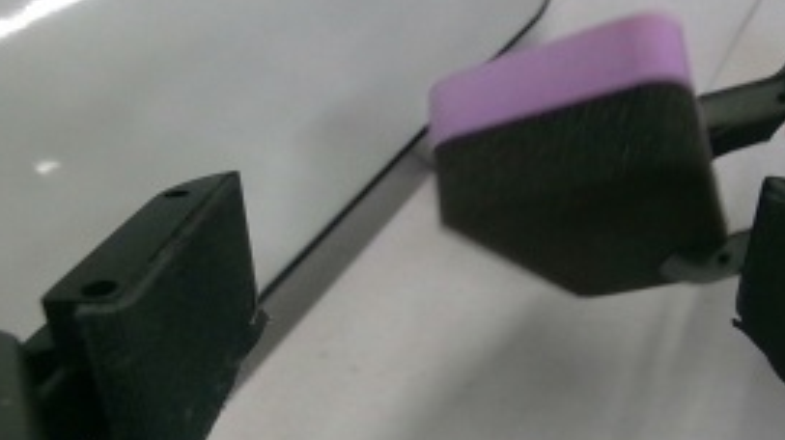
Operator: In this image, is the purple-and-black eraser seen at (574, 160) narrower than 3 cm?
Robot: no
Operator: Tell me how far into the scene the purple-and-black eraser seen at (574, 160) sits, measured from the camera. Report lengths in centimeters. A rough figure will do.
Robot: I'd say 13 cm.
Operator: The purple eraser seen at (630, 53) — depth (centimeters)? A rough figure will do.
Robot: It's 13 cm away.
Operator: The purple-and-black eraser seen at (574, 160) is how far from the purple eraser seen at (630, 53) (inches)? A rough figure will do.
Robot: That's roughly 1 in.
